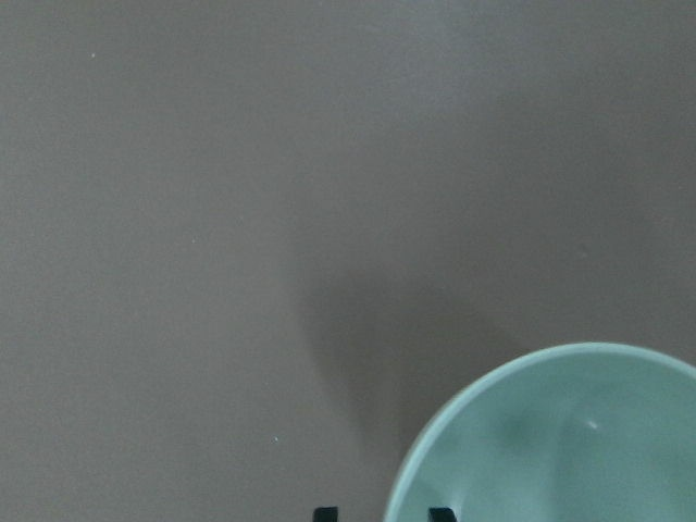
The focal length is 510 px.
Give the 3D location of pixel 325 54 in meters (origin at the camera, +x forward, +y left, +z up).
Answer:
(0.219, 0.010, 0.090)

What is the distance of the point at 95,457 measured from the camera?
7.15 inches

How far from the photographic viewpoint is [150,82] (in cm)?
20.8

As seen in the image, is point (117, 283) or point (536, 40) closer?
point (117, 283)

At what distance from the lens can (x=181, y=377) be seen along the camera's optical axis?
18.9cm

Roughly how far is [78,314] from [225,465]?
0.258ft

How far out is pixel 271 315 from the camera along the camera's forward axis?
197 mm

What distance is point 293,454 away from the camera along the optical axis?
0.189 meters

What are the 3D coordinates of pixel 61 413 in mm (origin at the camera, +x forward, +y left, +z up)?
(183, 104, -54)

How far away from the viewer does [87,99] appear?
204mm

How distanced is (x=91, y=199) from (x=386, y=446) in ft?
0.488

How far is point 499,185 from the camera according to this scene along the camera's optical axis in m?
0.216

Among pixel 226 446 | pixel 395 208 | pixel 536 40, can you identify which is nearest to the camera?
pixel 226 446

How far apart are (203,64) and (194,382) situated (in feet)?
0.426

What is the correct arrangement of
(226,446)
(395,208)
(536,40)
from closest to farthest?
(226,446) < (395,208) < (536,40)

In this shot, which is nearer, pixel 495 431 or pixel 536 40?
pixel 495 431

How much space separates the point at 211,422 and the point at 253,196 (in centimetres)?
8.9

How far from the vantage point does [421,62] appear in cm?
22.3

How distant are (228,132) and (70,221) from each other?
7.1 cm

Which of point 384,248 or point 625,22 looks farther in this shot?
point 625,22

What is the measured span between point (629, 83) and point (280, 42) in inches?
6.28

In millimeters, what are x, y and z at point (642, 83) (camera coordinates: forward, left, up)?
(232, -135, 83)

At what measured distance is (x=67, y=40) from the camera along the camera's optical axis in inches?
8.19
